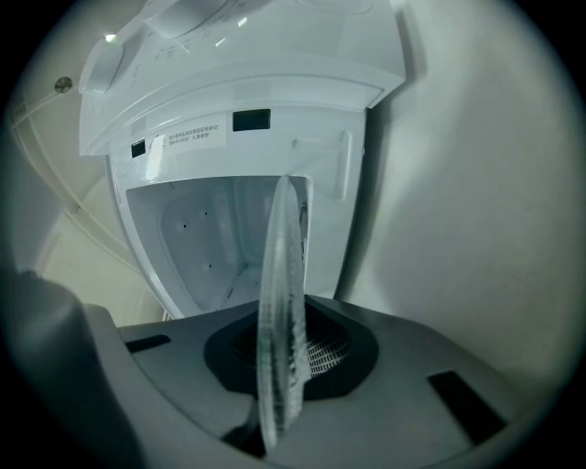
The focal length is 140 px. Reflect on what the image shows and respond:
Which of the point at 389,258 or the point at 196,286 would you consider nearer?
the point at 389,258

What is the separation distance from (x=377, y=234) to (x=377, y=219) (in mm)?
11

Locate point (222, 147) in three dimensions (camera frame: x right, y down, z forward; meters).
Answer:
(-0.042, -0.048, 0.068)

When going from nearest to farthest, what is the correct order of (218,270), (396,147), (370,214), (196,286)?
(396,147) < (370,214) < (196,286) < (218,270)

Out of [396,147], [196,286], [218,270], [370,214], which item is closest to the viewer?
[396,147]

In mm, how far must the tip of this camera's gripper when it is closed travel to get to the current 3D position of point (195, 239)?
215

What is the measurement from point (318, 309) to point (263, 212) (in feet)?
0.986

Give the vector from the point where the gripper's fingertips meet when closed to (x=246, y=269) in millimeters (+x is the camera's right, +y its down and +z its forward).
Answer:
(-136, 64, 287)

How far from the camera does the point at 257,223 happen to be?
360mm

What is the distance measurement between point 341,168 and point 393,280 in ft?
0.233

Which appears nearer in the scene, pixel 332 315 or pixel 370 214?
pixel 332 315

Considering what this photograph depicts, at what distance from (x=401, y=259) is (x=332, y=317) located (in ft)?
0.163

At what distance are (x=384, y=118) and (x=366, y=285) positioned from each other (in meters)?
0.119

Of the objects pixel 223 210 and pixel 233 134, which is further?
pixel 223 210

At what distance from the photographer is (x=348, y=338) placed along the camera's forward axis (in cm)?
5.7

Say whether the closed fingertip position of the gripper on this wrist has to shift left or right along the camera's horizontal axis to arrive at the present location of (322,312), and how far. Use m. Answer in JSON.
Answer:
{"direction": "right", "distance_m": 0.024}

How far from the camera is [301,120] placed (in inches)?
2.44

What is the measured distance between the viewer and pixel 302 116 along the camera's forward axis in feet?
0.200

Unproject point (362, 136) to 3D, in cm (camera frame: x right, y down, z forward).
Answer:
(3.8, -5.3, 6.4)

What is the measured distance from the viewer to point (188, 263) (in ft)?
0.632

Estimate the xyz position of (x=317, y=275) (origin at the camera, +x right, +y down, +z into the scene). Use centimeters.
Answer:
(1.8, 3.6, 10.6)

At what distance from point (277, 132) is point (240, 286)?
0.364m

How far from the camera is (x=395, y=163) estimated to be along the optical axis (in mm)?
65

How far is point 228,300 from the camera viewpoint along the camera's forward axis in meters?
0.287

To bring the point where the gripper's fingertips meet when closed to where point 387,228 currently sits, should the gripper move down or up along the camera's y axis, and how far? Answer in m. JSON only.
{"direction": "up", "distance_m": 0.054}

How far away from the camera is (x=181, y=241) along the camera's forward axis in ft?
0.598

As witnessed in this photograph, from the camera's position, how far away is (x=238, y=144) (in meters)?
0.068
